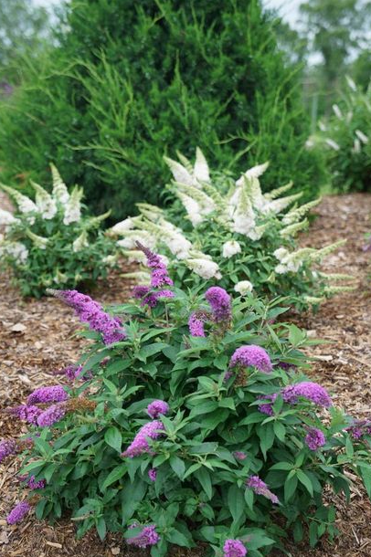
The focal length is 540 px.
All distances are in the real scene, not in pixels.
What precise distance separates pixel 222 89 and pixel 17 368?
3.25 meters

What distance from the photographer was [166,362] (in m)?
2.33

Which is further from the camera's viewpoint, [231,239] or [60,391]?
[231,239]

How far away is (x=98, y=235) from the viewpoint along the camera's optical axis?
15.7 ft

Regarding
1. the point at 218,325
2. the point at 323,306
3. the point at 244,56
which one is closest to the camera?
the point at 218,325

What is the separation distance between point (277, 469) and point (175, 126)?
364cm

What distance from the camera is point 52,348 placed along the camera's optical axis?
3658mm

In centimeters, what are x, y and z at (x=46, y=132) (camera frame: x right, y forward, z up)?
(-134, 526, 140)

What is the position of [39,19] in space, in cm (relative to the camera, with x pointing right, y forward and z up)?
(-166, 625, 295)

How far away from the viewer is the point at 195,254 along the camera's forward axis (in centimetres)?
326

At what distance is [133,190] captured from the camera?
5.12m

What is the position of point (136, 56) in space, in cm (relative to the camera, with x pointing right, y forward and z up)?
(-46, 520, 211)

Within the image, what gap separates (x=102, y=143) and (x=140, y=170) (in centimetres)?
49

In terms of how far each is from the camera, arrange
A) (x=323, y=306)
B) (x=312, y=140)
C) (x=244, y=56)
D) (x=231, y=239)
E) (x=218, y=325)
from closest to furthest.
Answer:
(x=218, y=325) < (x=231, y=239) < (x=323, y=306) < (x=244, y=56) < (x=312, y=140)

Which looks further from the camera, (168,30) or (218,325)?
(168,30)

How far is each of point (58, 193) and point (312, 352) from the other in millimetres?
2393

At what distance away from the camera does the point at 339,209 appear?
22.1 ft

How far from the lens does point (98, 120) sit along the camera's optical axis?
4912 millimetres

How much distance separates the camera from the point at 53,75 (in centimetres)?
538

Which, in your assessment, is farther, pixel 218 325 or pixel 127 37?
pixel 127 37

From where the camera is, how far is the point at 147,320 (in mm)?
2378

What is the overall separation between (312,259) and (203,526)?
2088 millimetres

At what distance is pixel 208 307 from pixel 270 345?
305mm
